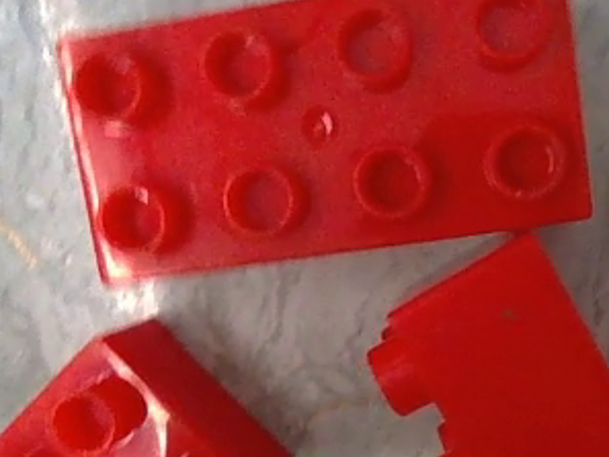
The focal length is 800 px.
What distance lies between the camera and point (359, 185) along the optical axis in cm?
10.0

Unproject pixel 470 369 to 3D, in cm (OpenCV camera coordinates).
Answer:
(2.0, 1.7, 9.3)

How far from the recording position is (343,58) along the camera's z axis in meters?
0.10

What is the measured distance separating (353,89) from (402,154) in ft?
0.03

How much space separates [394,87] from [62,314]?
65 mm

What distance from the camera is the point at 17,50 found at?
130mm

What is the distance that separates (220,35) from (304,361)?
0.05 meters

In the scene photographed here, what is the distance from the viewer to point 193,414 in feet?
0.36

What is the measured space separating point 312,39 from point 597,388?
5.4 cm

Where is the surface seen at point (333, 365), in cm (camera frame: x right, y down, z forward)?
(0.4, 2.1, 12.1)

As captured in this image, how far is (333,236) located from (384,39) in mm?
25

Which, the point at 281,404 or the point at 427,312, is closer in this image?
the point at 427,312

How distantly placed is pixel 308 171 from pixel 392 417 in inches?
1.64

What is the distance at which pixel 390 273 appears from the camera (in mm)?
119

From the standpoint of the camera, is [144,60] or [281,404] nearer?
[144,60]

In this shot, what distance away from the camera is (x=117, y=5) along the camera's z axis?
0.13 m

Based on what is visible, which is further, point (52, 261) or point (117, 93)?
point (52, 261)

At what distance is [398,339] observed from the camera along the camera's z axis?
0.10 meters

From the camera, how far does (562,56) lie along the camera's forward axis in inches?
3.80

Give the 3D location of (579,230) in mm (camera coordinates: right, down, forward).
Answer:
(40, 0, 114)

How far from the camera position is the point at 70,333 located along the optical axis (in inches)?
5.11
